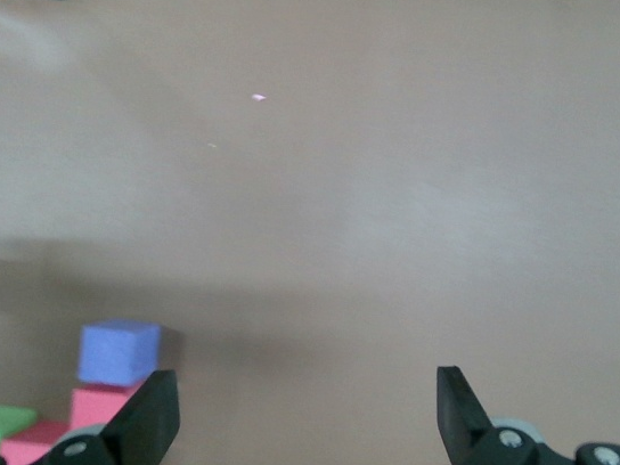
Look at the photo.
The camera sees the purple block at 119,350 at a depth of 48.2 centimetres.
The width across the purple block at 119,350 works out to 8.7 centimetres.
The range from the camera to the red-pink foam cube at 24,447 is 48.1 centimetres.
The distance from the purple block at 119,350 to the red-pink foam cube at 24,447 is 14.9 centimetres.
